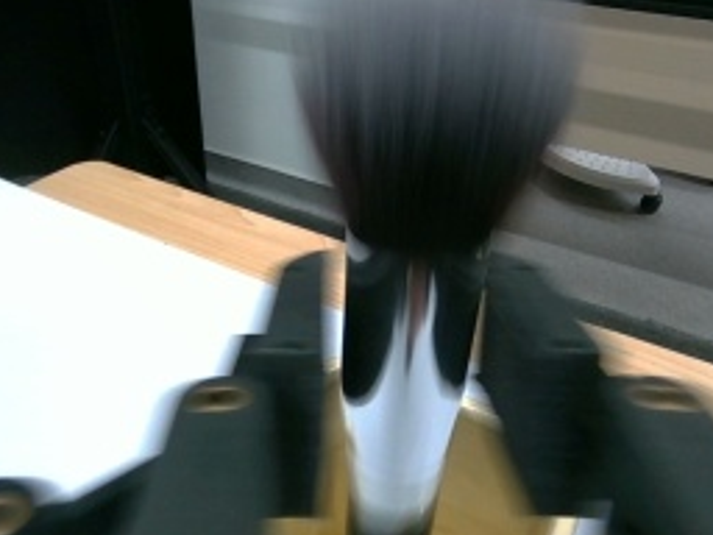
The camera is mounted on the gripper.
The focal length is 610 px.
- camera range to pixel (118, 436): 0.292 m
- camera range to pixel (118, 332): 0.354 m
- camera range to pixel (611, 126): 1.261 m
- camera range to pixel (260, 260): 0.450 m
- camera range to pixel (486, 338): 0.089 m
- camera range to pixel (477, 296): 0.088 m
